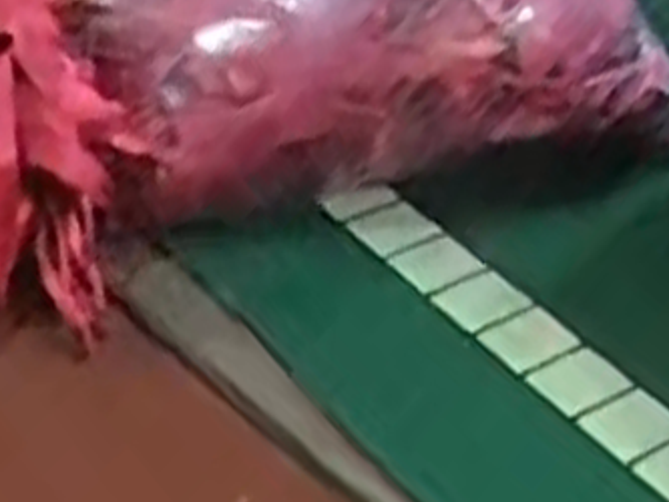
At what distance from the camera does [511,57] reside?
0.718 m

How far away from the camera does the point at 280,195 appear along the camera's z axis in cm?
71.6

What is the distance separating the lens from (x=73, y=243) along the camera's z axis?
69.4cm

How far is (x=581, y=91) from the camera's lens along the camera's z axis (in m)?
0.760

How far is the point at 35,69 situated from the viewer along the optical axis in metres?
0.668

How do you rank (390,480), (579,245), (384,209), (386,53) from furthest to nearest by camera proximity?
1. (579,245)
2. (384,209)
3. (386,53)
4. (390,480)

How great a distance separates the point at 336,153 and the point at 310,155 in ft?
0.040

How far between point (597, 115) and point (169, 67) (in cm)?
21.9

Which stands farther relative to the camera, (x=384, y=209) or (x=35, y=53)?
(x=384, y=209)

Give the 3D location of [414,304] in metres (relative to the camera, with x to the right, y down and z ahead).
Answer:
(0.037, 0.025, 0.724)

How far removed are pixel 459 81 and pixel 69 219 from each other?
189mm

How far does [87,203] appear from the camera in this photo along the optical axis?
2.274ft

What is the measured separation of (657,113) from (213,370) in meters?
0.276

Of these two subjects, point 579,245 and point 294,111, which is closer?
point 294,111

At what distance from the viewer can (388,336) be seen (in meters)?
0.700

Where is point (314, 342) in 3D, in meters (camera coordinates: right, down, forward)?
(-0.009, 0.041, 0.700)

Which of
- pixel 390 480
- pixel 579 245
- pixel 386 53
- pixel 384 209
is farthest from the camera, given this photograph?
pixel 579 245

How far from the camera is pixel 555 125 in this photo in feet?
2.587

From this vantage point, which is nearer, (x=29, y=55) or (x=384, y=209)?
(x=29, y=55)

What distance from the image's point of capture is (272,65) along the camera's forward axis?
2.311ft

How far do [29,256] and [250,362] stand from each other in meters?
0.109

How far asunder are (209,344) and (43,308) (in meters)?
0.075

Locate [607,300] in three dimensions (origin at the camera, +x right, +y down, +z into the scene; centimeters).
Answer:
(15.4, 2.8, 88.7)
